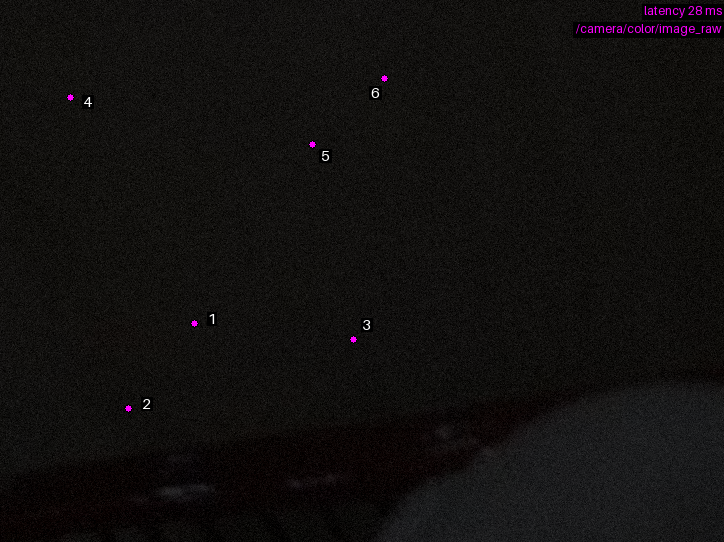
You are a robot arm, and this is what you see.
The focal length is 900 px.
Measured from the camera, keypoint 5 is 28.6 centimetres away.
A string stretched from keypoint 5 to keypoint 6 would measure 2.8 centimetres.
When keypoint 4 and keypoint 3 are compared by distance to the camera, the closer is keypoint 4.
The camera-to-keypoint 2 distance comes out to 35.4 centimetres.
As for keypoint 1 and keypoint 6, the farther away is keypoint 1.
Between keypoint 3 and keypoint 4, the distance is 11.2 centimetres.
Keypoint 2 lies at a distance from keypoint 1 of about 4.5 centimetres.
